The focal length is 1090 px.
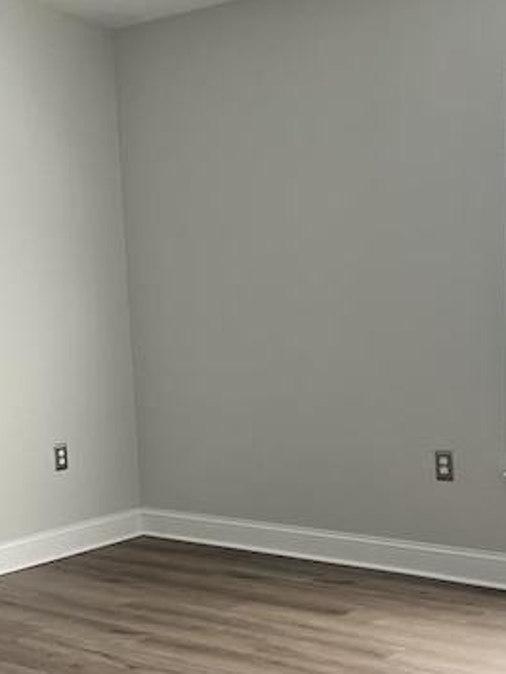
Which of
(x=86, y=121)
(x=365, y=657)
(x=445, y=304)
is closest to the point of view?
(x=365, y=657)

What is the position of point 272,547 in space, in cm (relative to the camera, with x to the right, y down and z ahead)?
(9, 100, 515)

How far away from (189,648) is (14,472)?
1570 mm

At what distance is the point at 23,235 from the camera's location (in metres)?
5.07

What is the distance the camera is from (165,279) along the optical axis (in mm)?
5486

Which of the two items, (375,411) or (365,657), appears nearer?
(365,657)

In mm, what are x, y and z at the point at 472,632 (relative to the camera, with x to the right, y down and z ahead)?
(785, 1059, 3870)

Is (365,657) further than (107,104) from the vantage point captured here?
No

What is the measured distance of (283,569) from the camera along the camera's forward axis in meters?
4.84

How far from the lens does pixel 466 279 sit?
453 centimetres

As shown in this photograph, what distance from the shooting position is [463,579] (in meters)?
4.57

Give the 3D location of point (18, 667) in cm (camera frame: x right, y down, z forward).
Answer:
(-80, 112, 359)

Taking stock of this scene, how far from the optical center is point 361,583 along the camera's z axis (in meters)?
4.58

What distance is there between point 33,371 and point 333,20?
2039mm

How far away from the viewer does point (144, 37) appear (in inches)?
216

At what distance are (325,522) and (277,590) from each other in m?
0.61

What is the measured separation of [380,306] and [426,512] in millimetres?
906

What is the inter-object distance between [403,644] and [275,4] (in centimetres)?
285

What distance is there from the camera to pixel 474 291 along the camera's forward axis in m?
4.51

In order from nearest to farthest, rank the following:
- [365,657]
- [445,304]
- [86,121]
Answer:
[365,657] < [445,304] < [86,121]

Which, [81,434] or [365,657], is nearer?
[365,657]

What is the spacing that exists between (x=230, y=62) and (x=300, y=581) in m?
2.38

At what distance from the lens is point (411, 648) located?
3701 mm
